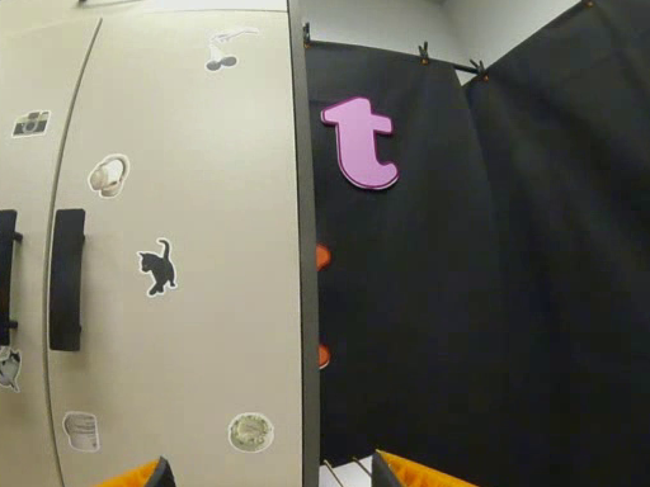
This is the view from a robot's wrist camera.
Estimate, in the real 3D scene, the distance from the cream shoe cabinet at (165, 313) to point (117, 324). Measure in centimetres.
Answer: 5.1 cm or so.
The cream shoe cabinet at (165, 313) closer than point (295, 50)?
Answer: Yep.
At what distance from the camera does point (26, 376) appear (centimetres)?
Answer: Estimated at 31.2 cm.
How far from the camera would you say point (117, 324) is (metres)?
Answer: 0.345 m or so.
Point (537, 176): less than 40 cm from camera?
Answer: Nope.
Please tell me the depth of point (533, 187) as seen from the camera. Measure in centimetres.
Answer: 87.2 cm or so.
